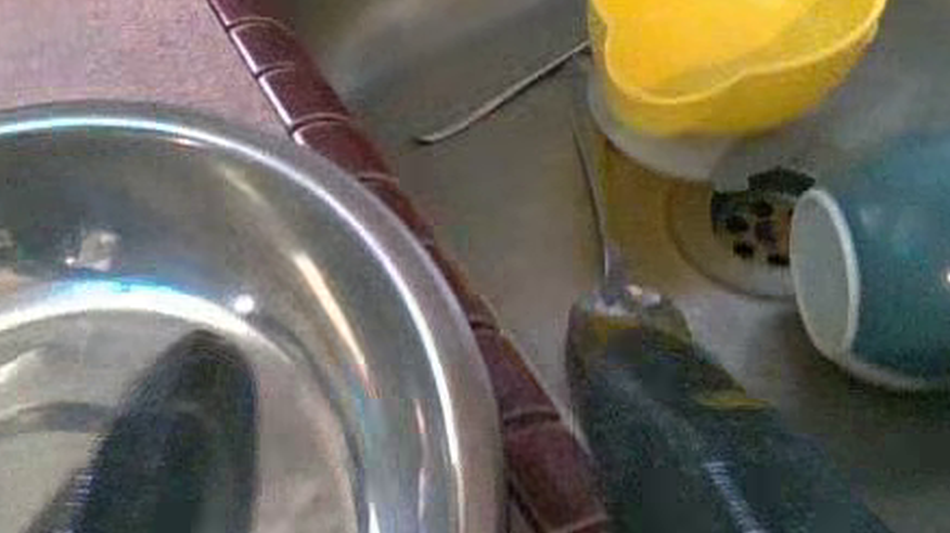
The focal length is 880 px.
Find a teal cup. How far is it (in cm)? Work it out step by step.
Pixel: (925, 243)
Endpoints: (923, 139), (923, 388)
Size in pixels = 388 - 139 = 249 px
True size ≈ 7.7 cm
Distance from the camera = focal length * true size / size in pixels = 880 * 7.7 / 249 = 27.2 cm
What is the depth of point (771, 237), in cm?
34.0
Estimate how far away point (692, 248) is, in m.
0.346
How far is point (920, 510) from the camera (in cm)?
27.1
